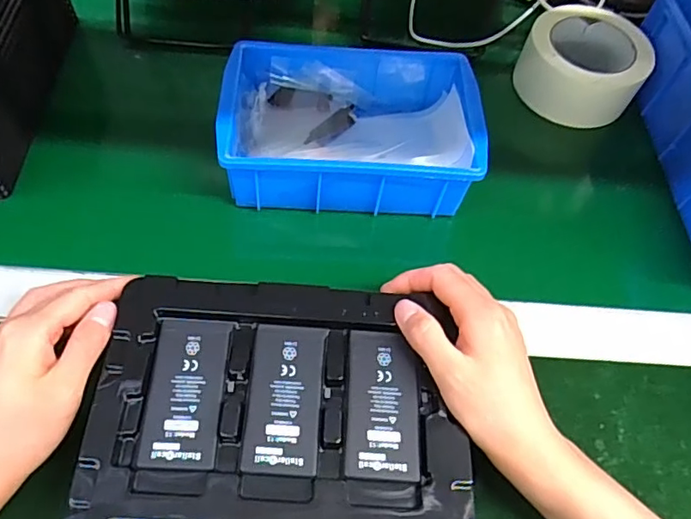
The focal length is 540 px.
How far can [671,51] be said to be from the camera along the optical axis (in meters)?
0.482

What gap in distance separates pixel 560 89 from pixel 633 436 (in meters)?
0.298

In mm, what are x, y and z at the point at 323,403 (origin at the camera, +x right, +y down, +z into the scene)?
(-14, 86, 323)

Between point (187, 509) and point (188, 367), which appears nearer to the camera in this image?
point (187, 509)

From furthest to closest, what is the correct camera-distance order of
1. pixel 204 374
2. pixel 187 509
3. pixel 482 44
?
pixel 482 44 → pixel 204 374 → pixel 187 509

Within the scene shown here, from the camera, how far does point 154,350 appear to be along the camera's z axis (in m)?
0.329

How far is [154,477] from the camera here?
0.294m

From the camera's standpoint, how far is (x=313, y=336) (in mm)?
342

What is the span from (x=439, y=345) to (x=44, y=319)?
0.231 metres

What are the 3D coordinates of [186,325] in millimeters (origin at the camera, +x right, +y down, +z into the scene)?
(-101, 42, 339)

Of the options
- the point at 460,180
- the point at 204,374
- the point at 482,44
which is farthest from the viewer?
the point at 482,44

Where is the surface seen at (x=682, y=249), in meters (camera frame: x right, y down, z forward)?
(0.298, -0.009, 0.490)

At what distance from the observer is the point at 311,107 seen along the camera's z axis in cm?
47.0

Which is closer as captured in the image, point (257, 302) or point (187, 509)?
point (187, 509)

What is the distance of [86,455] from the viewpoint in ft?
0.969

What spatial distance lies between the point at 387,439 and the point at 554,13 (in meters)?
0.434

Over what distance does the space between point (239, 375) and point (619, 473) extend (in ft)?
0.833

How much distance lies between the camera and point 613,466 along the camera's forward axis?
1.182 ft

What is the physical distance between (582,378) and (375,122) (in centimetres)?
26.7

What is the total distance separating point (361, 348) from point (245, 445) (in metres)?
0.090

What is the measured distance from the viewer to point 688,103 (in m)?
0.466

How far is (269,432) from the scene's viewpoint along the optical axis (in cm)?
31.1
